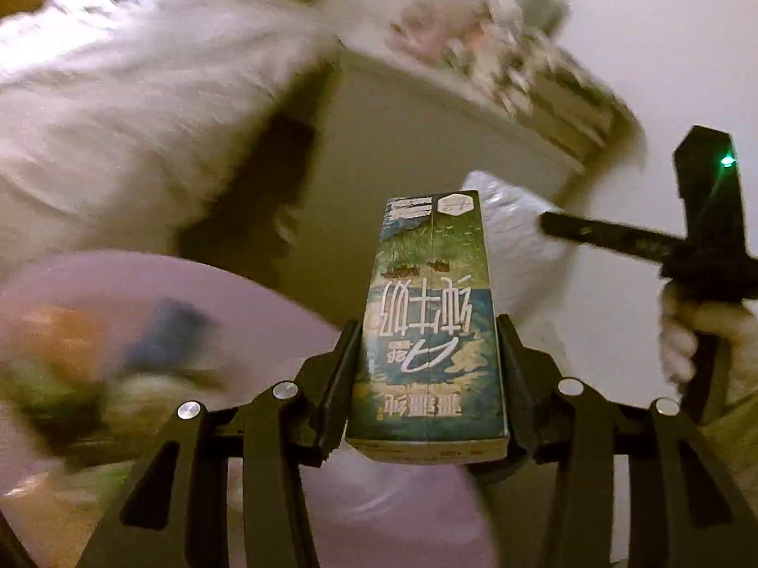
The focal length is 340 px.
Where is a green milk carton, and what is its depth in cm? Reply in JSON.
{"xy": [434, 310], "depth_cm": 11.6}
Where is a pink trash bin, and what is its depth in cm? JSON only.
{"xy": [338, 495], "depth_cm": 19.2}
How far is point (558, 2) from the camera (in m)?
0.98
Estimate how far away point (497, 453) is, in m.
0.09
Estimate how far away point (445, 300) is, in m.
0.12
